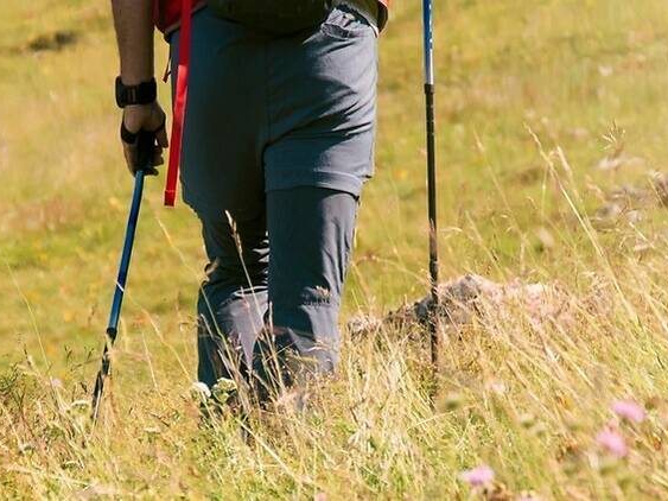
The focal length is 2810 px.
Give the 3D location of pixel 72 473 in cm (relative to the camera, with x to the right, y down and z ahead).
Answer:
(-72, 61, 775)

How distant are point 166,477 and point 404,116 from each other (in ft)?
119

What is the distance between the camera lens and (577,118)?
124 ft

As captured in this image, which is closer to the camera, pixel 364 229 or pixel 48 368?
pixel 48 368

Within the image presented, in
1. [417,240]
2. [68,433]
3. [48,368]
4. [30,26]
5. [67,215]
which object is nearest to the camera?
[68,433]

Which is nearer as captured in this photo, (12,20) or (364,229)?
(364,229)

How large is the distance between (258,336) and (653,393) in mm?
2222

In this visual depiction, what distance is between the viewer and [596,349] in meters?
8.15

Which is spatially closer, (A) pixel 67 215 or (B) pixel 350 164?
(B) pixel 350 164

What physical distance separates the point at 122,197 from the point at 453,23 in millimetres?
11944

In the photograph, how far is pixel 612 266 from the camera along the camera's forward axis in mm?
10466

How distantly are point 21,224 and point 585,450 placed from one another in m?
34.6

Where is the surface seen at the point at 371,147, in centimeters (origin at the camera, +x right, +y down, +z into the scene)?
(12, -32, 877)

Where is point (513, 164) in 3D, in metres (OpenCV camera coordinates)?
(2.28, -1.10, 35.89)

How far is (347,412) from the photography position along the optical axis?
26.1 feet

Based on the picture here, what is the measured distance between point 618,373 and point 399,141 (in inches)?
1303

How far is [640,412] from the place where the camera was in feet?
16.9

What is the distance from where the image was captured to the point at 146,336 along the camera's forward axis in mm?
25945

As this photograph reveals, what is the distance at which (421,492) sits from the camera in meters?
6.16

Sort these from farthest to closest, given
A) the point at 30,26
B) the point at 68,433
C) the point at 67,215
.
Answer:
the point at 30,26, the point at 67,215, the point at 68,433

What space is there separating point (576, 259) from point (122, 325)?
152 centimetres

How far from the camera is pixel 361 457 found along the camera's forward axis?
22.4 feet

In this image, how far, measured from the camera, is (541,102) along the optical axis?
40327 mm
